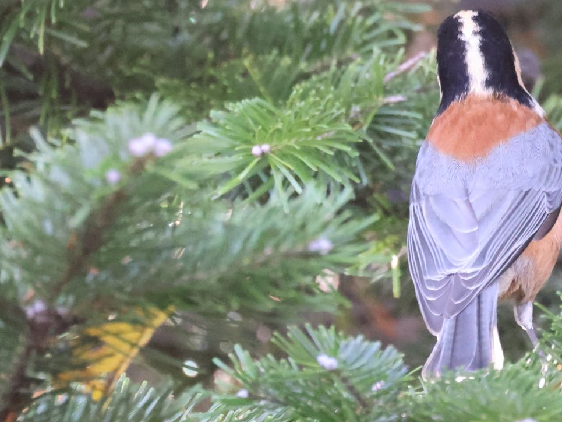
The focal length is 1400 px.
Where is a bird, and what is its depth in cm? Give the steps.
Location: (482, 199)
Opposite edges: (474, 368), (489, 13)
Span in pixels = sqrt((489 - 474)^2 + (368 - 13)^2) = 355 px
Physical span ≈ 14.0 cm
Depth = focal length * physical span / span in pixels = 1400 * 14.0 / 355 = 55.2 cm
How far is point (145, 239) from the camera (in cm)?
36.3
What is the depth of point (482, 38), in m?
0.62
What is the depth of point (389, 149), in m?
0.53
